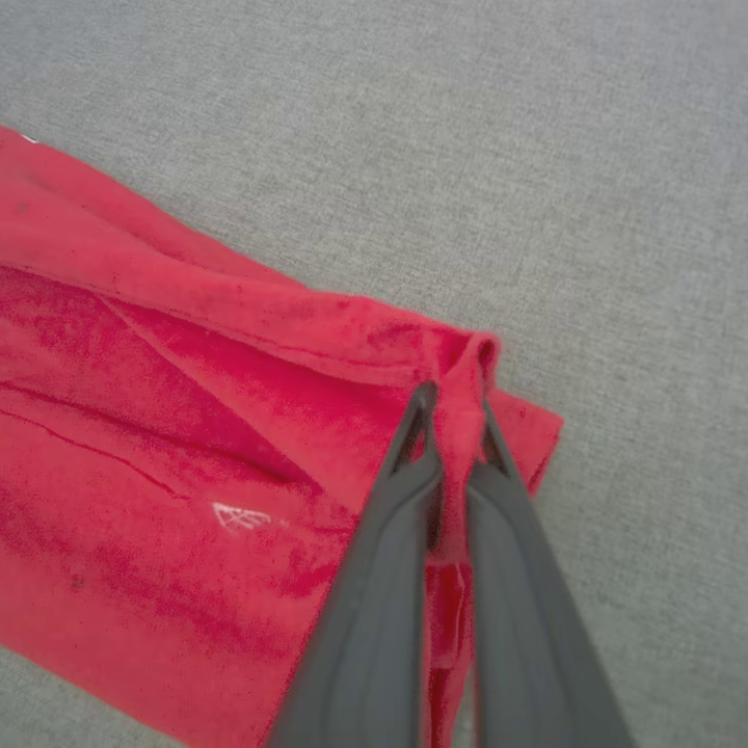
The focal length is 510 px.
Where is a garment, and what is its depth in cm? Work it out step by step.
Position in the image: (91, 411)
Endpoints: (1, 642), (182, 226)
Span in pixels = sqrt((182 - 1)**2 + (642 - 226)**2) = 454 px
Physical span ~ 15.2 cm
Distance = focal length * physical span / span in pixels = 510 * 15.2 / 454 = 17.1 cm
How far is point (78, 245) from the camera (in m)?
0.17
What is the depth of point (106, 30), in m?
0.24
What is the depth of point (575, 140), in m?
0.21
